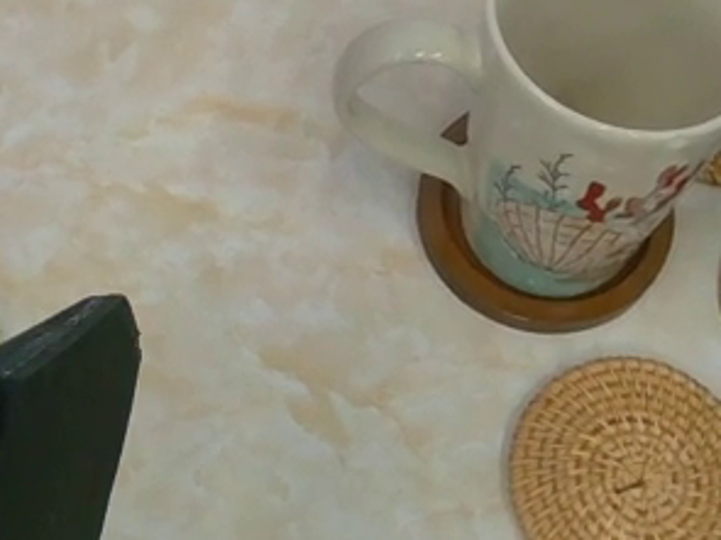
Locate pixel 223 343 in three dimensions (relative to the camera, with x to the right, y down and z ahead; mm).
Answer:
(-53, 28, 425)

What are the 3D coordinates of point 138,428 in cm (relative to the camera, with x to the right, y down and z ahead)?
(-8.3, 5.9, 41.0)

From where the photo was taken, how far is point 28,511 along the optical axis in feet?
0.377

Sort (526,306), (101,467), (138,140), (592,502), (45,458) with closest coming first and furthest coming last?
1. (45,458)
2. (101,467)
3. (592,502)
4. (526,306)
5. (138,140)

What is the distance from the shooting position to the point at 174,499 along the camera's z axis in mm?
400

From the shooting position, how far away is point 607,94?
39.4 cm

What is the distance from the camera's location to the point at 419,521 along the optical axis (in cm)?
39.9

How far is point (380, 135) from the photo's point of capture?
1.224 feet

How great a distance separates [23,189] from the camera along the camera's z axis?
45.0 cm

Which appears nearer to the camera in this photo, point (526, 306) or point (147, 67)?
point (526, 306)

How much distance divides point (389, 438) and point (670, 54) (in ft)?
0.582

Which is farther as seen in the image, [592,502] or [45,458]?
[592,502]

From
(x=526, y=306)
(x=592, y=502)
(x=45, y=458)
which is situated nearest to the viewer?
(x=45, y=458)

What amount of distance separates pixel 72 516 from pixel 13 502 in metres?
0.019

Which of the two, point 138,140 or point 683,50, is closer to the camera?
point 683,50

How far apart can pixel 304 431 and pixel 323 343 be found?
3.6 centimetres

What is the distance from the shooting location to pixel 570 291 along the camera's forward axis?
0.420 m

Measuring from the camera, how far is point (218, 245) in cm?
44.2

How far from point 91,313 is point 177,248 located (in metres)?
0.308

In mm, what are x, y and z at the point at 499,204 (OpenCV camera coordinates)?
(50, -24, 373)

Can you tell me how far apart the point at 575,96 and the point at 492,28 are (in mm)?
100

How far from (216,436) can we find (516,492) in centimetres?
11.5

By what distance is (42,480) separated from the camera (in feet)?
0.390
